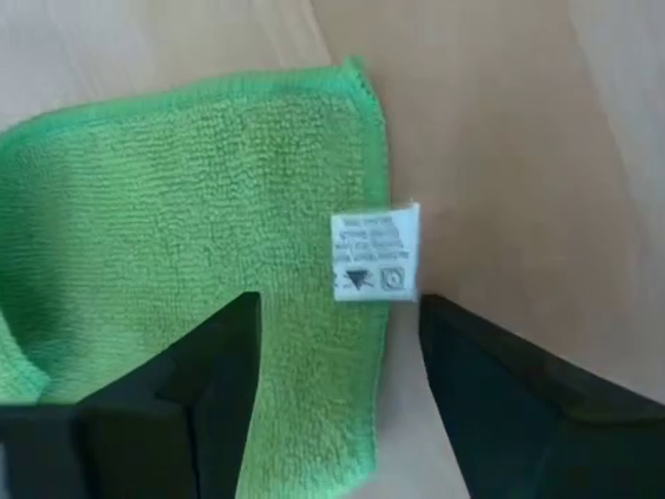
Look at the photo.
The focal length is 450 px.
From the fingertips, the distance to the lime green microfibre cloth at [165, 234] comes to 5.7 centimetres.
